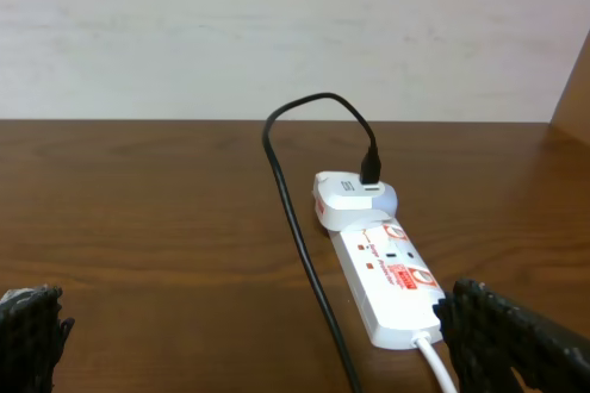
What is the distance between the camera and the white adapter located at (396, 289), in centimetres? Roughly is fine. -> 29 centimetres
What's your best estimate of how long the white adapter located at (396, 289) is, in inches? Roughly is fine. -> 6 inches
